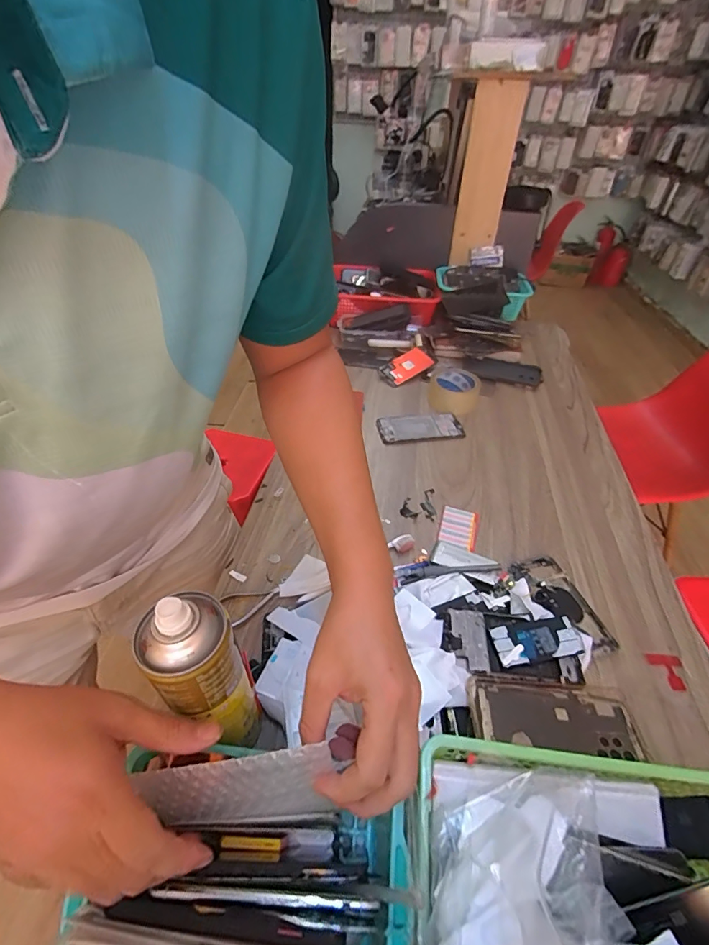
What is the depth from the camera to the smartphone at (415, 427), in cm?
81.8
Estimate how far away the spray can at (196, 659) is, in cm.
34.0
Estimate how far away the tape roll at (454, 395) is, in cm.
87.5
